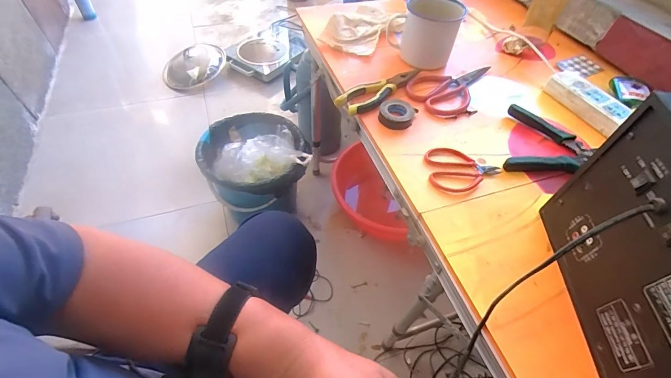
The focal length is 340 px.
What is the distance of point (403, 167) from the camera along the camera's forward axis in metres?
0.477

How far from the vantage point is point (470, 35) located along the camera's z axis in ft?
2.375

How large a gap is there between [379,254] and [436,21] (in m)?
0.648

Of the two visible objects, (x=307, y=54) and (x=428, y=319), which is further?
(x=307, y=54)

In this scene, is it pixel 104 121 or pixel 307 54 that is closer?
pixel 307 54

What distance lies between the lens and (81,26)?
5.919 ft

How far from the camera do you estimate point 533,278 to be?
380 mm

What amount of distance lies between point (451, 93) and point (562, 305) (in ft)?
1.201

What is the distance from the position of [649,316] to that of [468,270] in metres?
0.152

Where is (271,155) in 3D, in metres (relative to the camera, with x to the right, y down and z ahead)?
(-0.172, -0.089, 0.901)

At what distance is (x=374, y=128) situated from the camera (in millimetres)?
538

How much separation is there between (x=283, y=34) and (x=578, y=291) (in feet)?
5.528

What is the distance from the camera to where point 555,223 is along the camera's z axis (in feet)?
1.329

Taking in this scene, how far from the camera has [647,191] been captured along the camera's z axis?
11.56 inches

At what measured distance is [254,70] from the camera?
4.716ft

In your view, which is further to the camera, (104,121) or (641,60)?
(104,121)

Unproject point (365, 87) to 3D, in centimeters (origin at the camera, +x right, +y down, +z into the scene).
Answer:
(5.1, -17.2, 57.1)

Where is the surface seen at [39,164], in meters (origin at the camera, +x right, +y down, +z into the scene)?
(-1.115, -0.091, 1.267)

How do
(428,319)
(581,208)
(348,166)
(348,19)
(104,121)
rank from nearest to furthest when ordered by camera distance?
(581,208)
(348,19)
(428,319)
(348,166)
(104,121)

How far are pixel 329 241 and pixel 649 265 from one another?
31.26 inches

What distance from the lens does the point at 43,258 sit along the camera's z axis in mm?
236

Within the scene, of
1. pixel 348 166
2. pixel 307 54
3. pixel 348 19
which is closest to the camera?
pixel 348 19

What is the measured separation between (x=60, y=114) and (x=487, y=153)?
150.2cm
